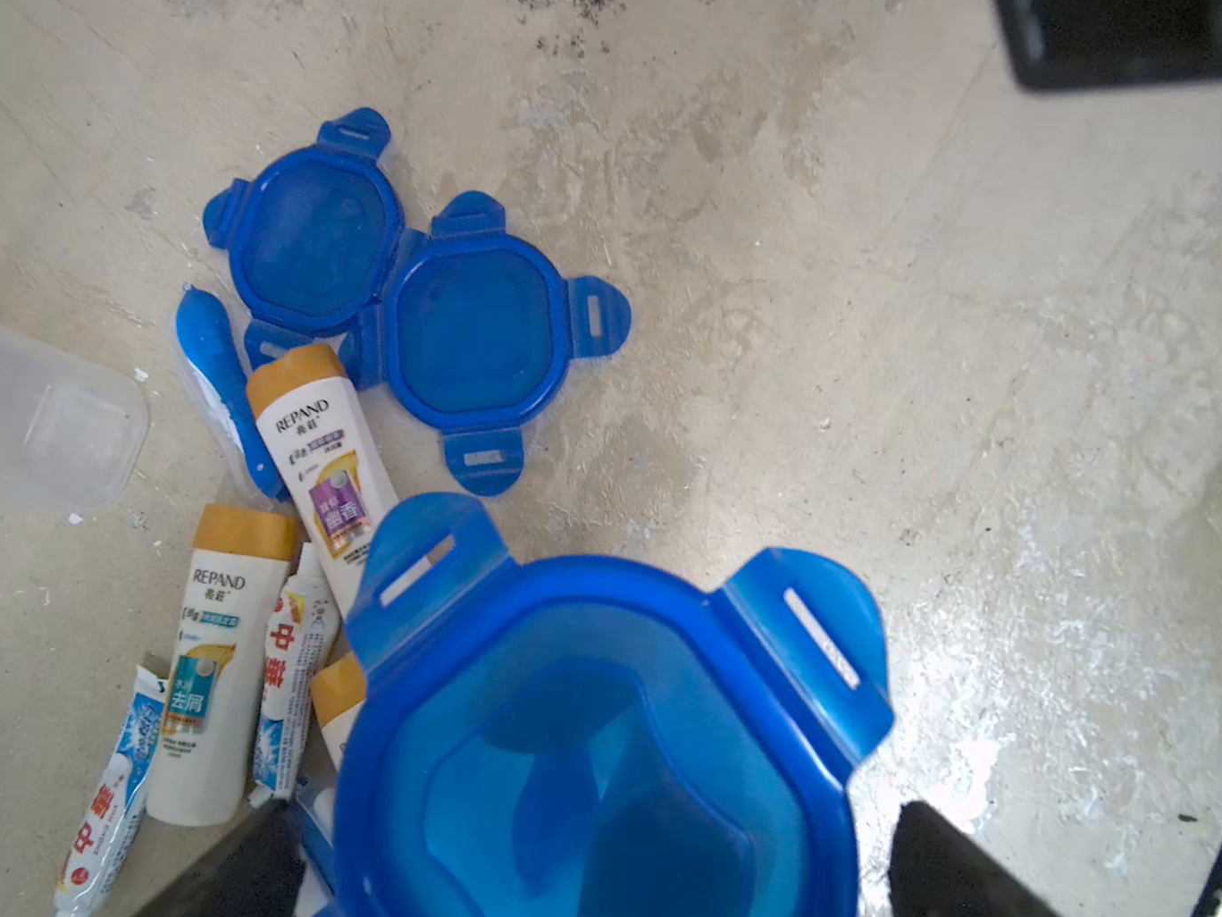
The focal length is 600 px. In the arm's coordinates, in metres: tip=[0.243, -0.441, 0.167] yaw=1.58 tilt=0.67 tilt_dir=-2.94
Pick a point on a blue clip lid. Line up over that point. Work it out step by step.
Blue clip lid: at (595, 871)
Spot straight below the gripper: (596, 833)
Offset right in the image ≈ 0.000 m
Offset up in the image ≈ -0.006 m
Image right, in the arm's axes = (cos(yaw), sin(yaw)) = (cos(1.58), sin(1.58)) = (-0.009, 1.000)
Image up, in the arm's axes = (-sin(yaw), cos(yaw)) = (-1.000, -0.009)
Move = offset right * image right + offset up * image up = 0.000 * (-0.009, 1.000) + (-0.006) * (-1.000, -0.009) = (0.006, 0.000) m
Target = tip + move = (0.243, -0.441) + (0.006, 0.000) = (0.249, -0.441) m
Distance to move = sqrt(0.006^2 + 0.000^2) = 0.006 m
Lined up to begin with (within 0.02 m)? 0.006 < 0.02, so yes
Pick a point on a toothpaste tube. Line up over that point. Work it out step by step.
Toothpaste tube: at (119, 801)
Spot straight below the gripper: (596, 833)
Offset right in the image ≈ -0.222 m
Offset up in the image ≈ -0.038 m (measured in the arm's xy plane; from this camera angle, the point appears above the landing spot)
Image right, in the arm's axes = (cos(yaw), sin(yaw)) = (cos(1.58), sin(1.58)) = (-0.009, 1.000)
Image up, in the arm's axes = (-sin(yaw), cos(yaw)) = (-1.000, -0.009)
Move = offset right * image right + offset up * image up = -0.222 * (-0.009, 1.000) + (-0.038) * (-1.000, -0.009) = (0.040, -0.222) m
Target = tip + move = (0.243, -0.441) + (0.040, -0.222) = (0.283, -0.663) m
Distance to move = sqrt(0.040^2 + (-0.222)^2) = 0.226 m
Lined up to begin with (within 0.02 m)? 0.226 >= 0.02, so no
